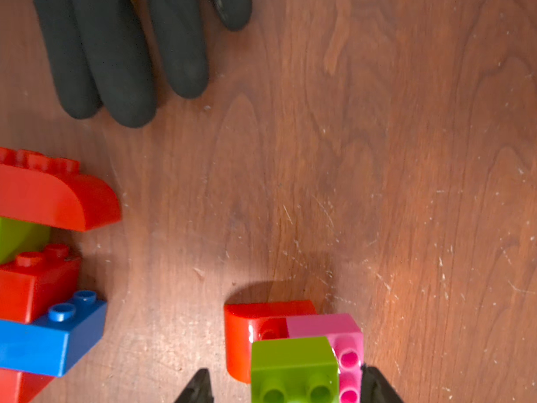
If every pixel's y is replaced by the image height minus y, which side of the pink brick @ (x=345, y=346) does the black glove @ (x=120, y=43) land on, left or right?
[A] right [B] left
[B]
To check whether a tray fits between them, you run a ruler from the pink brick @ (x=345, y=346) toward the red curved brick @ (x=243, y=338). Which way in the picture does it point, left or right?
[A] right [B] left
[B]
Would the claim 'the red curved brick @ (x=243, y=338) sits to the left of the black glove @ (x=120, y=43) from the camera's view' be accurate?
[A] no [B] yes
[A]
